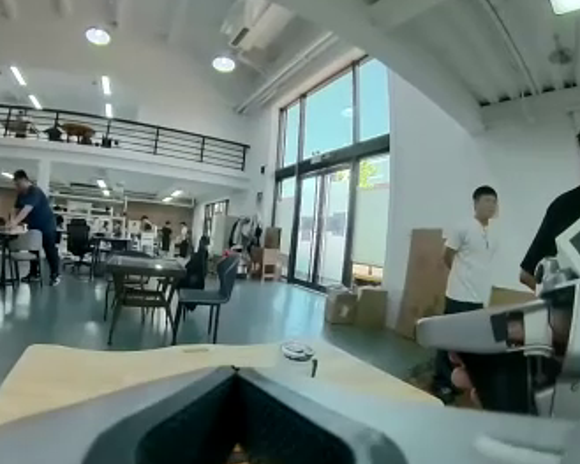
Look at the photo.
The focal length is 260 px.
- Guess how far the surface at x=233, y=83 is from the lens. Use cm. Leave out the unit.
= 645.1
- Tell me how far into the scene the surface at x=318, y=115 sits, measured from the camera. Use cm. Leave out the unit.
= 535.4
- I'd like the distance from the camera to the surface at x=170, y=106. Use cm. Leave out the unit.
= 576.9
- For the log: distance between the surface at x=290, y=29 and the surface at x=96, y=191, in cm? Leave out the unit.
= 561.5
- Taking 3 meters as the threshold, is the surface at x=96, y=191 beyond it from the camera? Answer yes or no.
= yes
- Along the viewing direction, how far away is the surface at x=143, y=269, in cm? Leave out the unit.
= 170.3
